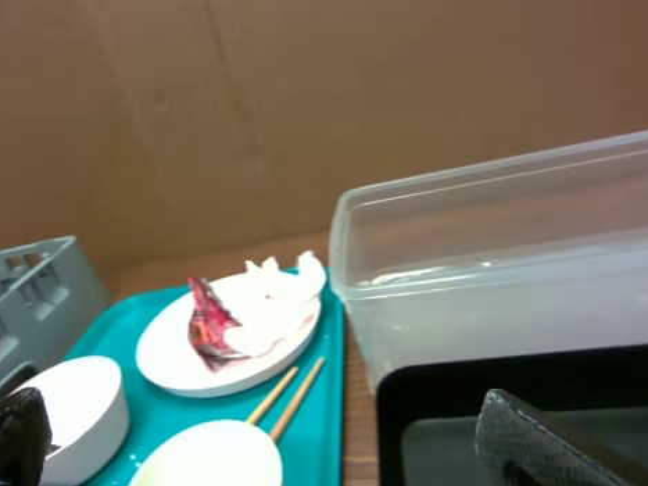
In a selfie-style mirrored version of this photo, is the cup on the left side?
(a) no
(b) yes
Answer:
a
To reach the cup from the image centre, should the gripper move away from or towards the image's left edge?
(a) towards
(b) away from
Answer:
a
